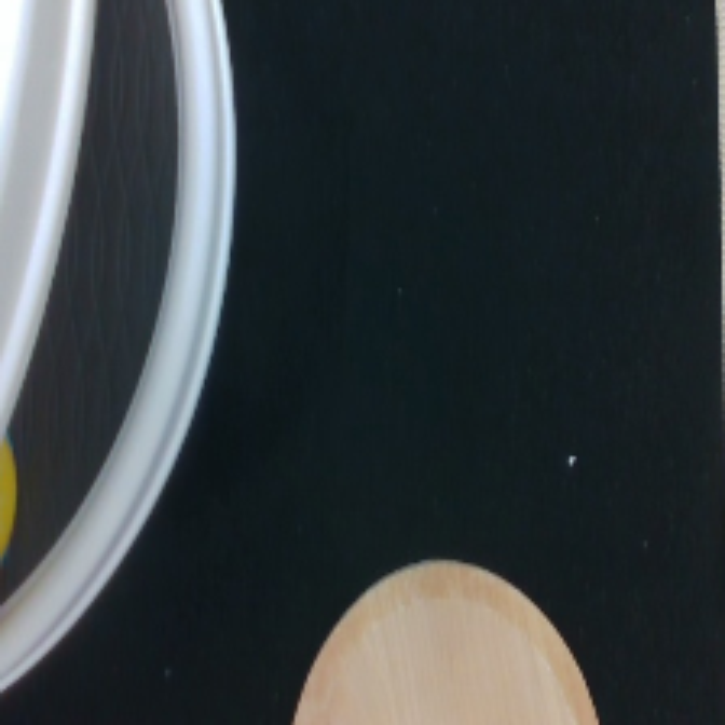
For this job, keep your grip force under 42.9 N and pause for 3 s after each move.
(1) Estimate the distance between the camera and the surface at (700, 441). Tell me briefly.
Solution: About 32.9 cm.
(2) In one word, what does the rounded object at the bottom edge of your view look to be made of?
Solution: Wood
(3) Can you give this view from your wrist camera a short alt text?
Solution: A rounded, pale wooden object and a curved white rim lie partly in view on a dark surface.
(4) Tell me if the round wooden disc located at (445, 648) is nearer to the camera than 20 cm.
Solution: No.
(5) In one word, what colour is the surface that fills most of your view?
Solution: Black
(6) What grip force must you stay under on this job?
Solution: 42.9 N
